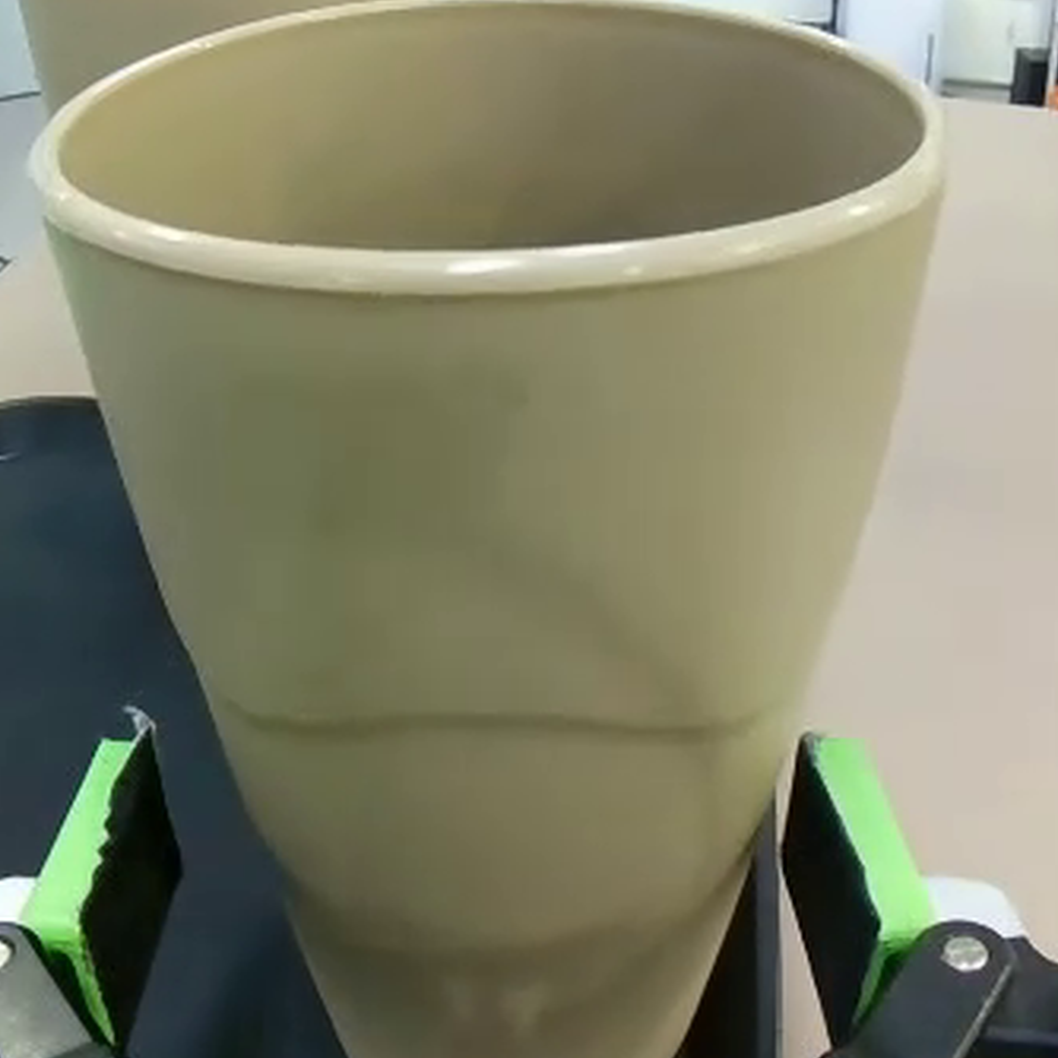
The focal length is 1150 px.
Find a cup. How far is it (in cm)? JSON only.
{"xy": [492, 312], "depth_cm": 7.1}
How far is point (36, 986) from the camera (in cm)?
8.8
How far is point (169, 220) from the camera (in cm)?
12.5
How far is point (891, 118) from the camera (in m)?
0.10
